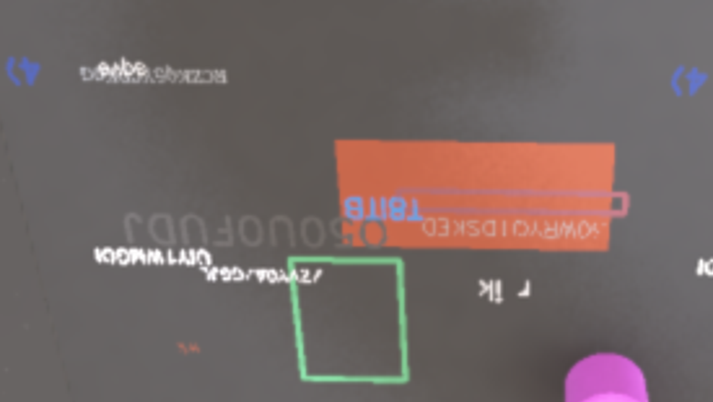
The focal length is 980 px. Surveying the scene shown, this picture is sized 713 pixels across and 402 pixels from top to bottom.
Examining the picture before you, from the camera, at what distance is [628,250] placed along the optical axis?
315 mm

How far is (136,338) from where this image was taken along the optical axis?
0.359 metres

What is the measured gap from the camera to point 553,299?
327 millimetres

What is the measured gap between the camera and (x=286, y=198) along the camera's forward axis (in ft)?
1.072

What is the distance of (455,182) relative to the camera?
0.315m

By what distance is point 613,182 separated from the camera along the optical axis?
0.306 m

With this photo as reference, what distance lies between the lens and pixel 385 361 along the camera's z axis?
347 mm

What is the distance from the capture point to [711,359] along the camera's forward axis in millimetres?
326

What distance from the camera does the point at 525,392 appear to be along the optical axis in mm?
344
